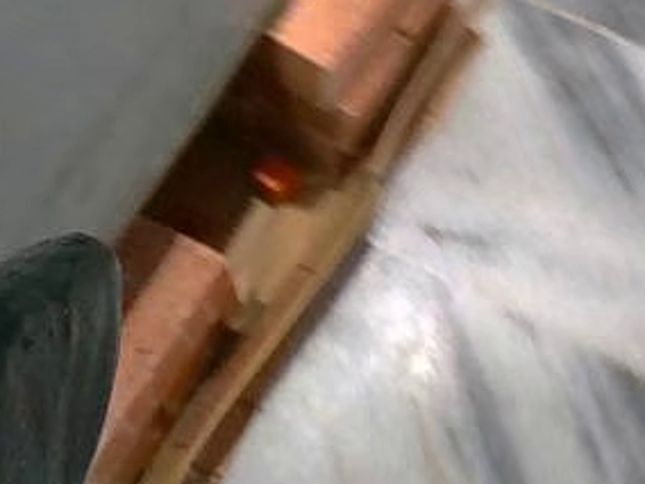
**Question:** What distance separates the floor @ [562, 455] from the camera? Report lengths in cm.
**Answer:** 73.8 cm

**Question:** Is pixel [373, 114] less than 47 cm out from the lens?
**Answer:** no

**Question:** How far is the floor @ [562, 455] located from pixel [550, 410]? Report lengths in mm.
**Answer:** 37 mm

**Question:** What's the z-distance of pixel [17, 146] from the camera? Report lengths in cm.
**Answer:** 46.1 cm

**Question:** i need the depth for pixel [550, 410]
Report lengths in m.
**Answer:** 0.752 m

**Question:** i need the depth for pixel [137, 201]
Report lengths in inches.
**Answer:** 23.5 in

